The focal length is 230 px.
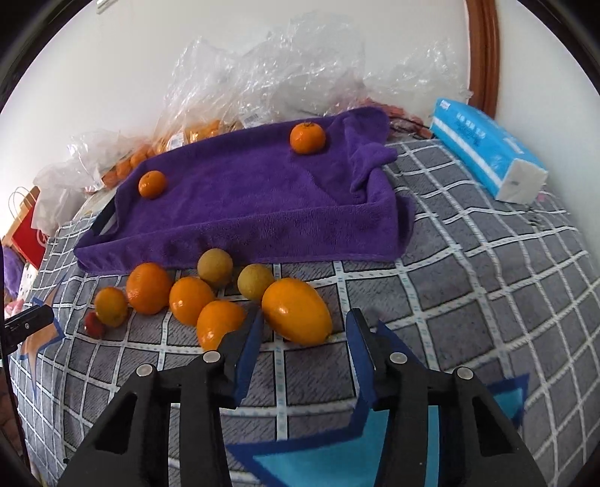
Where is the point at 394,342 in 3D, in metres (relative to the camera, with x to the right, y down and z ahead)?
(0.050, 0.048, 0.115)

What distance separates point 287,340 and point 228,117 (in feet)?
1.13

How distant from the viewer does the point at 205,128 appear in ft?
1.10

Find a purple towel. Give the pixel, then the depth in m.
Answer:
(255, 202), 0.209 m

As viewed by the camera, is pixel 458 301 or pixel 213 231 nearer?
pixel 458 301

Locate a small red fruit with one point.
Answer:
(94, 324)

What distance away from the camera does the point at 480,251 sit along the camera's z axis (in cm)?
13.5

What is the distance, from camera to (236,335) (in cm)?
9.0

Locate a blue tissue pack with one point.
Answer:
(488, 150)

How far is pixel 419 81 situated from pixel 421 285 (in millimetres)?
375

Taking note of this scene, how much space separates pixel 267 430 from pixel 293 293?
7.5 cm

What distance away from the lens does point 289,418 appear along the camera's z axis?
0.10 meters

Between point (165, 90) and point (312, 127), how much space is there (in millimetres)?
385

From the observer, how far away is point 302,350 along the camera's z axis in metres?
0.12

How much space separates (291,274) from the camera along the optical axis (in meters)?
0.16

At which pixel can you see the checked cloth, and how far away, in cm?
[469, 300], 11.2 cm

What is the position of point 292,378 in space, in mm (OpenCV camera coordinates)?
(-6, 66, 112)

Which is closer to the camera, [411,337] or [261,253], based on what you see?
[411,337]

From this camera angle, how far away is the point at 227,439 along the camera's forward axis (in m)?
0.09

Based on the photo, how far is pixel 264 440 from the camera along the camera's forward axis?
87 mm

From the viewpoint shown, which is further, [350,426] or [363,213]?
[363,213]
